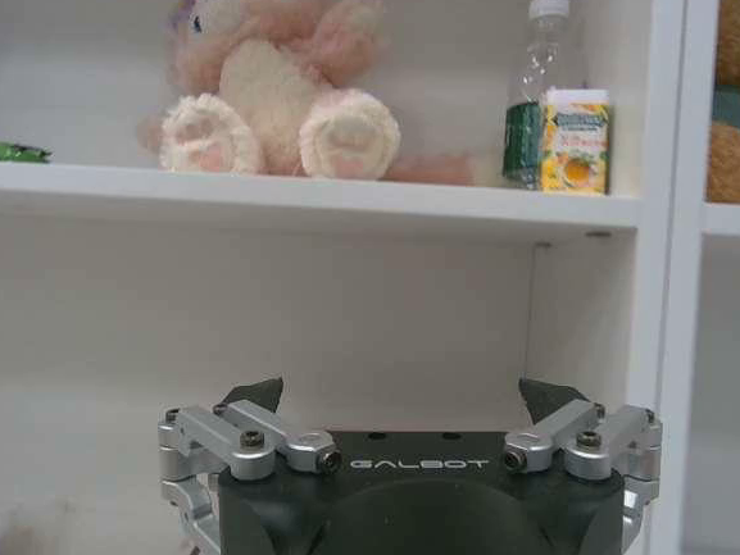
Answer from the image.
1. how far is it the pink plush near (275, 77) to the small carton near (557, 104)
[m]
Around 0.236 meters.
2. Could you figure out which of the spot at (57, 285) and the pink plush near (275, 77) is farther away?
The spot at (57, 285).
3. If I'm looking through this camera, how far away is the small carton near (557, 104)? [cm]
Around 34.3 centimeters.
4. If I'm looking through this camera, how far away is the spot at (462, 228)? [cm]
Around 37.9 centimeters.
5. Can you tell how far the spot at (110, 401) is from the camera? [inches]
Around 22.3 inches.
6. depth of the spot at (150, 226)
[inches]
Around 21.9 inches.
